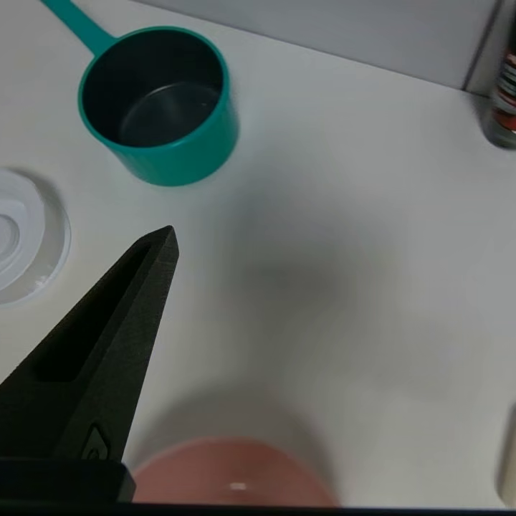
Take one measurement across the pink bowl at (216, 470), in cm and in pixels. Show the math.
Actual size: about 9.9 cm
Opposite edges: (138, 468), (312, 473)
Size in the image = sqrt((312 - 138)^2 + (473 - 468)^2) = 174 px
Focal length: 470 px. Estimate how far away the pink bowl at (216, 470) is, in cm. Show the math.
Distance from the camera = focal length * actual size / size in the image = 470 * 9.9 / 174 = 26.7 cm
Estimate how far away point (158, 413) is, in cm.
33.2
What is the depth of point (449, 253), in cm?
36.4
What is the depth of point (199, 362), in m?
0.343
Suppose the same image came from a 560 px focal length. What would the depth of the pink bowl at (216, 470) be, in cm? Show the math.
Distance from the camera = focal length * actual size / size in the image = 560 * 9.9 / 174 = 31.9 cm
